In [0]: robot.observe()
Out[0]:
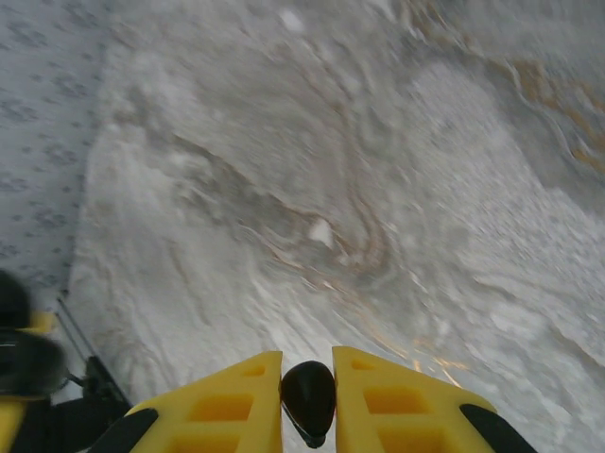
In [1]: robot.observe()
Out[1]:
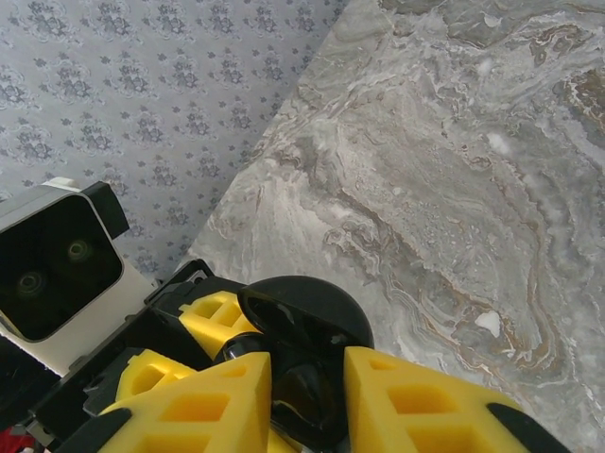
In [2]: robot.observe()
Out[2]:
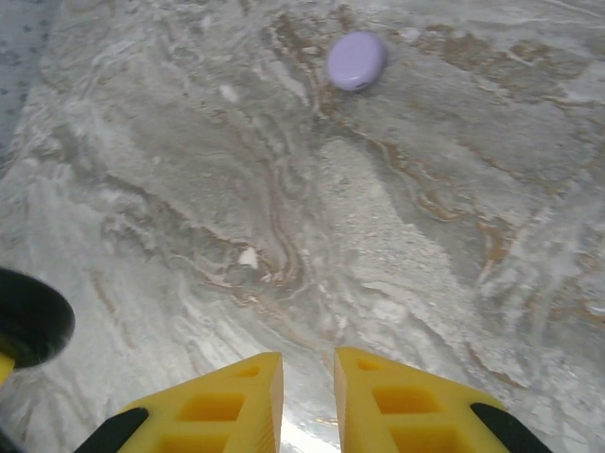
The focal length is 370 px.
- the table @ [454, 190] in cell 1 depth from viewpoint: 38 cm.
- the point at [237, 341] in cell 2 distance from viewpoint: 32 cm.
